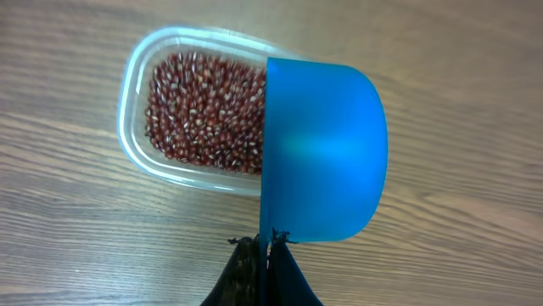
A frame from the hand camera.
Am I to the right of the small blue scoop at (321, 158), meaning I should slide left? no
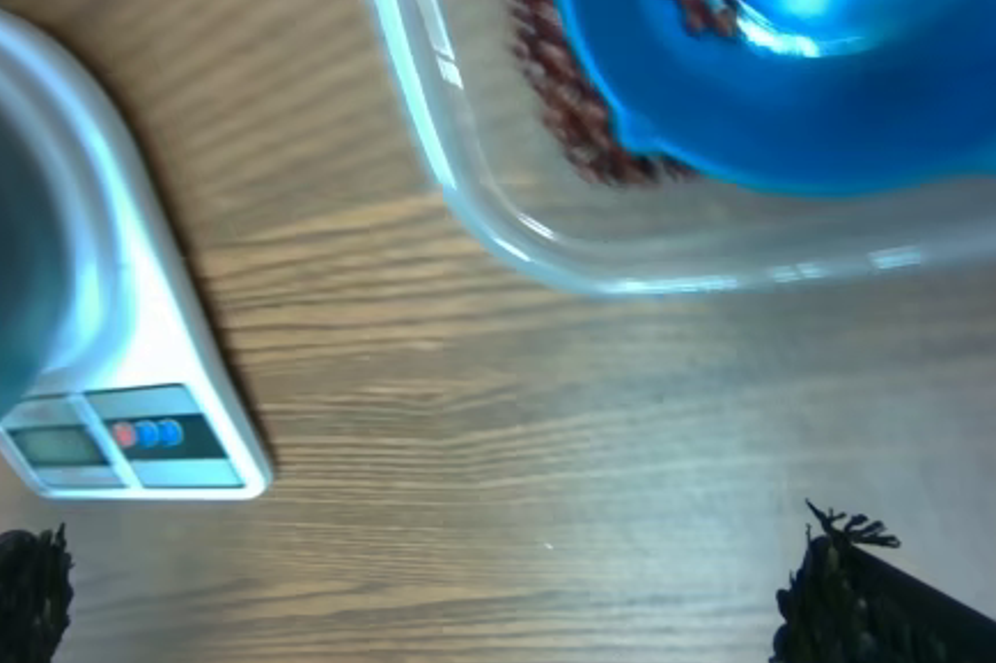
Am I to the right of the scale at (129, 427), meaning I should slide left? yes
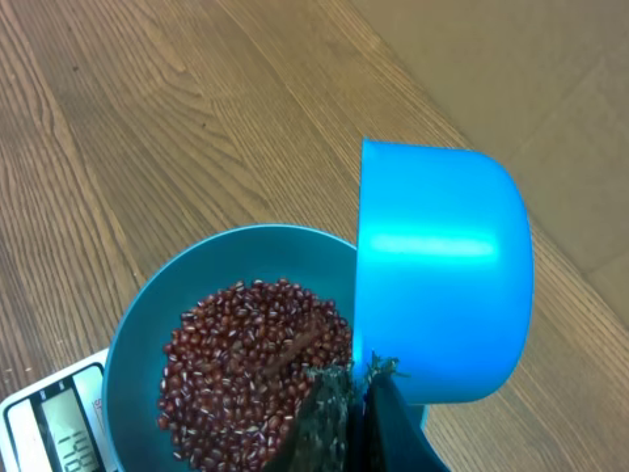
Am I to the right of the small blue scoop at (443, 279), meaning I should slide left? no
